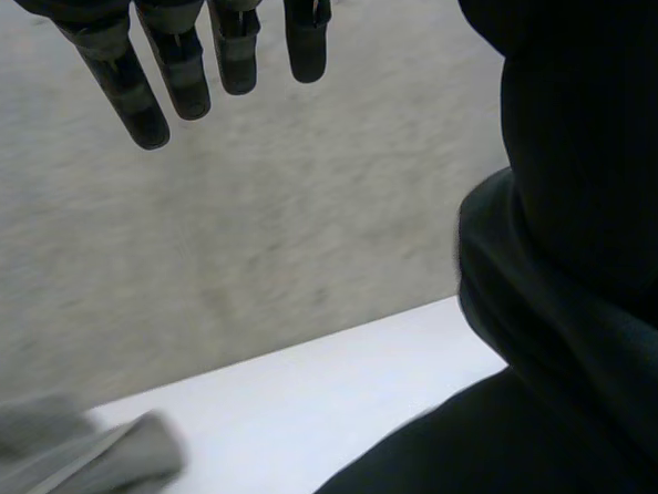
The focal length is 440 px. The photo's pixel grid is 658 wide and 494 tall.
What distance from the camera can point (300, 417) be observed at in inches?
18.86

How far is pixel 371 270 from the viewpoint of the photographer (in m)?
0.803

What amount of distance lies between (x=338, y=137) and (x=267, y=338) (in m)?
0.358

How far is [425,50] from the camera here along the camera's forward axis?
2.764ft

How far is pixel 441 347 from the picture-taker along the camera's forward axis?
0.639 m

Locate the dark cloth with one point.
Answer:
[586, 341]

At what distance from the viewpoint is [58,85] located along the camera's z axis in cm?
52.9

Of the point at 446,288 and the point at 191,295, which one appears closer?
the point at 191,295

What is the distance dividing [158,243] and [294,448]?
0.339m

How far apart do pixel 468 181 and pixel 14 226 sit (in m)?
0.797

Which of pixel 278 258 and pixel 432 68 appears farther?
pixel 432 68

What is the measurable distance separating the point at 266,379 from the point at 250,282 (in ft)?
0.513

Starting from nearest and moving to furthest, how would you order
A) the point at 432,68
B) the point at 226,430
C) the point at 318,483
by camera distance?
the point at 318,483, the point at 226,430, the point at 432,68

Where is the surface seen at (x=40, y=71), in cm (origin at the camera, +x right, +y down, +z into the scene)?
(-35.2, -21.4, 51.8)

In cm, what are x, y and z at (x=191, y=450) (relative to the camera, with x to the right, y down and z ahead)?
(-13.9, 20.5, 43.4)

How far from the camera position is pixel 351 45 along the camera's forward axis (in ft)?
2.466

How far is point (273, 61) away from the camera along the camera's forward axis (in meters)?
0.678

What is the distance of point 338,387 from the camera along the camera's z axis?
1.778ft
